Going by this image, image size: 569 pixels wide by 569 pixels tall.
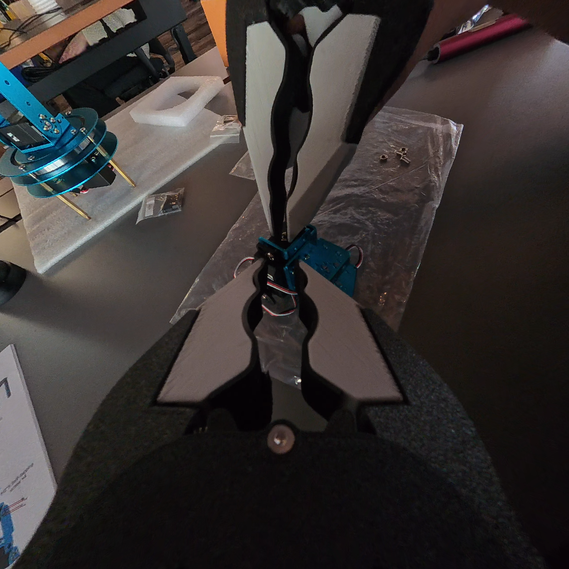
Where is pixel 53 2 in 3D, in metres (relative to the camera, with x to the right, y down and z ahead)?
(-0.891, -1.090, 0.922)

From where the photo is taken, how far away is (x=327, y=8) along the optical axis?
102mm

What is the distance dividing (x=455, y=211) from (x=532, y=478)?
179 mm

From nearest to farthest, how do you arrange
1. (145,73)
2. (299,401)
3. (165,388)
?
1. (165,388)
2. (299,401)
3. (145,73)

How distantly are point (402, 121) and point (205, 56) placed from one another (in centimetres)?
47.4

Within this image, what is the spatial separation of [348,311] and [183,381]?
62mm

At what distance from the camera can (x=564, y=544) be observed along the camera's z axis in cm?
10.9

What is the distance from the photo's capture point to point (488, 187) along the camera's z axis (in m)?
0.20

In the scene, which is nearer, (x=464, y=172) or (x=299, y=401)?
(x=299, y=401)

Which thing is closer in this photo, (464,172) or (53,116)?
(464,172)

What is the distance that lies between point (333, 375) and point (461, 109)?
332 millimetres

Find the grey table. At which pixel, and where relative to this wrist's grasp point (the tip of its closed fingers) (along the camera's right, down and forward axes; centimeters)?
[508,277], offset (15.7, 0.9, 1.5)

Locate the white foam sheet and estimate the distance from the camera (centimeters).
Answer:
(117,206), 30.7 centimeters

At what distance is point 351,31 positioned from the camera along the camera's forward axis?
0.308 feet

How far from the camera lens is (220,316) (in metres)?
0.09

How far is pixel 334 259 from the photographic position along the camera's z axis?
16.0 cm

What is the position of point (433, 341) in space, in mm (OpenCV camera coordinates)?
(99, 38, 159)

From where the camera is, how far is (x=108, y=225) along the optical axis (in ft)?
0.98

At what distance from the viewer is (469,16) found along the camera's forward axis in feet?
0.43
